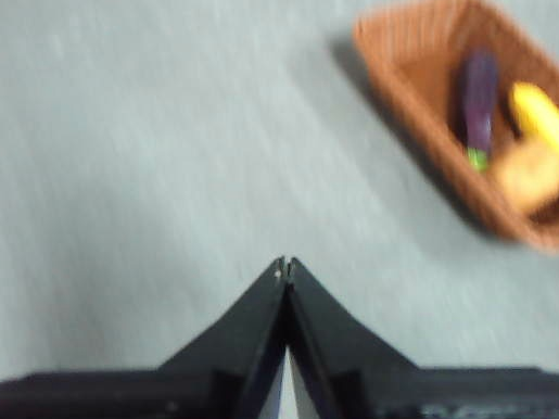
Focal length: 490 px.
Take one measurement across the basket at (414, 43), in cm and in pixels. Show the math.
Physical size ≈ 16.3 cm
Opposite edges: (434, 164), (551, 60)
Size in the image = √((551 − 434)² + (164 − 60)²) = 157 px
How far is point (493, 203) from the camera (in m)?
0.415
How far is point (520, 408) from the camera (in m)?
0.052
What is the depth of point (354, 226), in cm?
45.5
